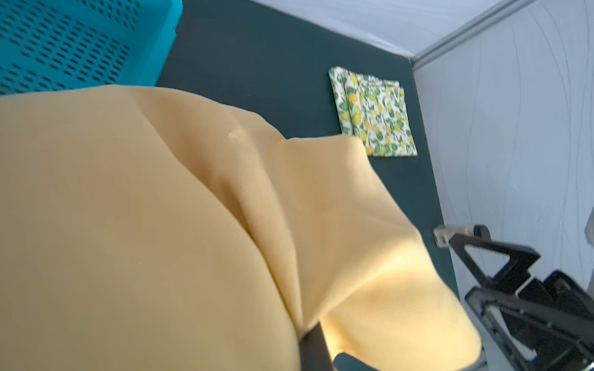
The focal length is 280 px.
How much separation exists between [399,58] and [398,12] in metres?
0.145

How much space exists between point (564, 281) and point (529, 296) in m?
0.032

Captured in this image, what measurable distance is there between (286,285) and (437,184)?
77.4cm

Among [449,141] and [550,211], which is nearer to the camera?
[550,211]

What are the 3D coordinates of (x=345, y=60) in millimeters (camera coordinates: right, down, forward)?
(113, -279, 639)

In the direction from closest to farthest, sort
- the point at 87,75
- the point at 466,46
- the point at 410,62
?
the point at 87,75
the point at 466,46
the point at 410,62

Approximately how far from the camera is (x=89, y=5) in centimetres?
34.3

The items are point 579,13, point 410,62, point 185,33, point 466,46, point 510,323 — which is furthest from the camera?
point 410,62

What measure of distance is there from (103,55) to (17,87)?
104mm

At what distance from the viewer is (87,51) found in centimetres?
35.3

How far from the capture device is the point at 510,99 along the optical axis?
0.645 meters

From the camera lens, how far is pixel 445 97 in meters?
0.758

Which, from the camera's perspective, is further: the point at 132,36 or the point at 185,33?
the point at 185,33

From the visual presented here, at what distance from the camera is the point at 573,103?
1.847 feet

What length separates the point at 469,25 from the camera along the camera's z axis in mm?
692

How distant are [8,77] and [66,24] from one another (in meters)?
0.099

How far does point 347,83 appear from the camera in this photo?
0.588 metres

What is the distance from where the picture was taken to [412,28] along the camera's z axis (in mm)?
694

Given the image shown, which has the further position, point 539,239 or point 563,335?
point 539,239

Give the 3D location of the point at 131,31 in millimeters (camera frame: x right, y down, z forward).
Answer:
(-238, -206, 369)

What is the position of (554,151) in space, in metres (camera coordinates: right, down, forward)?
(0.530, -0.068, 0.591)

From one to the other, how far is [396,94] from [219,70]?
1.435ft

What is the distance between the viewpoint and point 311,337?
8.0 centimetres
